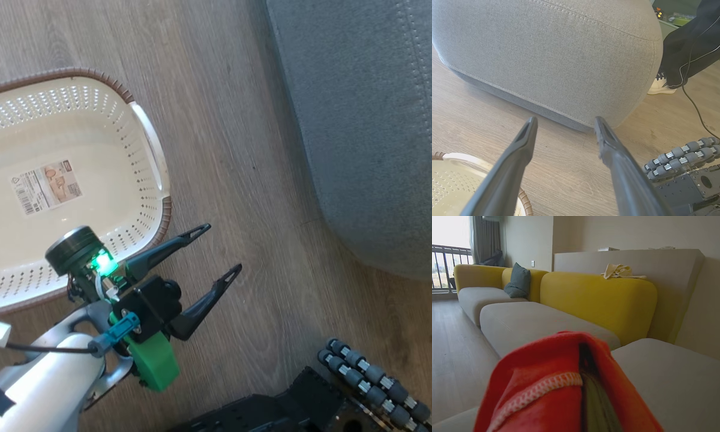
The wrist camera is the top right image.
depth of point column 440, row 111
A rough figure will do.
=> 41 cm
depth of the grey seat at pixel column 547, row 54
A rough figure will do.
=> 27 cm
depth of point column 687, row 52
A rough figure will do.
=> 62 cm
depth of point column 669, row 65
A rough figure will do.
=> 70 cm
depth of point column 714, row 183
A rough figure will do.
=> 30 cm
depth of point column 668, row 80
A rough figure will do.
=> 73 cm
